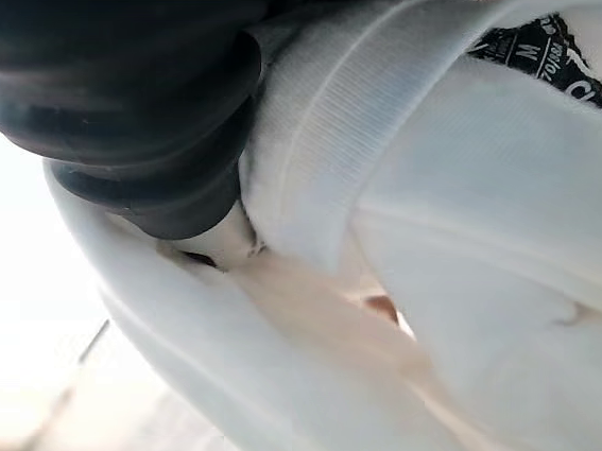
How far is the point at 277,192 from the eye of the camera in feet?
0.228

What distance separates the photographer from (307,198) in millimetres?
66

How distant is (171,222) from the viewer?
0.068 m

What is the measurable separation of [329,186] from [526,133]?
0.041 metres

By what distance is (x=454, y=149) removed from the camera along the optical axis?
6.7 cm

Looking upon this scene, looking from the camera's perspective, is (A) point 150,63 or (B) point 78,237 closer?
(A) point 150,63

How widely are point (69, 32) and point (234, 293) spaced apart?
5.8 cm

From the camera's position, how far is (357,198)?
0.065 meters

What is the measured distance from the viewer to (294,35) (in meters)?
0.063

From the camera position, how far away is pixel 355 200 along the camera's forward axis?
0.064 metres

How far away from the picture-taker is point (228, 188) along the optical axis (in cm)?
6.9

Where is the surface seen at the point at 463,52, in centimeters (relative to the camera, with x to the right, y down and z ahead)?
(2.9, -3.2, 6.4)

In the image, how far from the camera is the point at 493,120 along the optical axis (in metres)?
0.069

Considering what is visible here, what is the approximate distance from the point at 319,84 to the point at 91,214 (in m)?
0.055

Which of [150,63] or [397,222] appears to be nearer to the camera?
[150,63]

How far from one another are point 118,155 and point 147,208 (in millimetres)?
12

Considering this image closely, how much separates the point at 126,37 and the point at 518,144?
7.2 centimetres

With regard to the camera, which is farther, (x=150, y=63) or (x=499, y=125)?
(x=499, y=125)

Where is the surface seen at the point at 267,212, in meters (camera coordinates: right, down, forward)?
(-0.008, -0.003, 0.073)

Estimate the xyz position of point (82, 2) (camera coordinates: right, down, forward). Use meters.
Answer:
(-0.025, -0.026, 0.037)
